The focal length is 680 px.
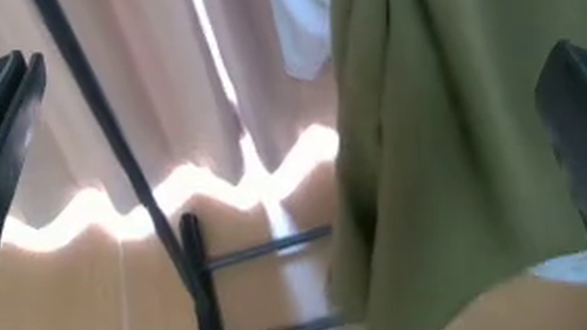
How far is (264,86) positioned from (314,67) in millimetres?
103

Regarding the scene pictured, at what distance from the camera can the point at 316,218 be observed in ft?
4.208

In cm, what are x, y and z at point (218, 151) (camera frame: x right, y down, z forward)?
(-13.9, -2.7, 121.6)

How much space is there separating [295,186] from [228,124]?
22.7 centimetres

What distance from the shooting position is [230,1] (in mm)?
973

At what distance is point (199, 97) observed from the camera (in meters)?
1.101

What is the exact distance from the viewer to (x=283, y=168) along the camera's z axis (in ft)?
4.342

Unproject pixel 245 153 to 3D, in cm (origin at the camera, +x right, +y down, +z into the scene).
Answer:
(-9.2, -2.3, 124.8)

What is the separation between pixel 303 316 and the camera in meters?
1.192

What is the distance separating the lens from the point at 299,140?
128.1 centimetres

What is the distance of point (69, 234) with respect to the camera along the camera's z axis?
133.3 centimetres

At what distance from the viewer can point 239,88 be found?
112.0 cm

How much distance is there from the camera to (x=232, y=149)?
4.007 feet

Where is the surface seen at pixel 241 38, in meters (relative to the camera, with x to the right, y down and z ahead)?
(-0.084, -0.199, 1.040)
